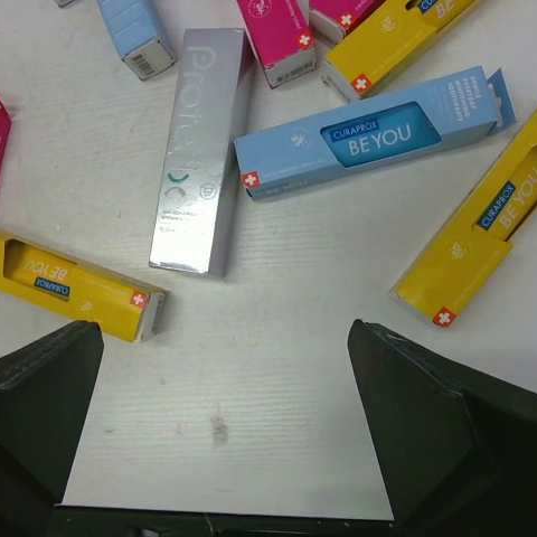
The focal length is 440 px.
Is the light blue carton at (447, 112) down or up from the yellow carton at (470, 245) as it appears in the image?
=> up
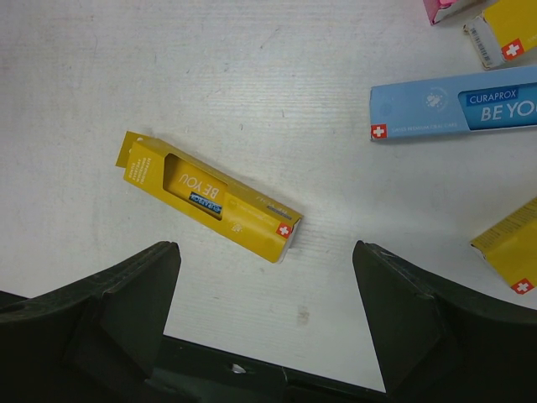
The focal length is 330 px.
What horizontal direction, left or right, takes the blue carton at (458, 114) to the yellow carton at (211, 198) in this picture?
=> left
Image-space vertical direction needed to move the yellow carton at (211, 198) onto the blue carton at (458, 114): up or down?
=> up
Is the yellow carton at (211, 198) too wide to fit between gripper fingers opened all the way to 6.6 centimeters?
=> No
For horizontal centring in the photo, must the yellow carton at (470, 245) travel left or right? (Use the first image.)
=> left
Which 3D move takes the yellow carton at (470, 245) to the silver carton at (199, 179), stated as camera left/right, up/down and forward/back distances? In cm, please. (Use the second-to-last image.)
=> 15.8 left, then 4.5 up, then 3.9 forward
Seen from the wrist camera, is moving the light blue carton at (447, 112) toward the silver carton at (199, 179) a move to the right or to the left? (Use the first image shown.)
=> left
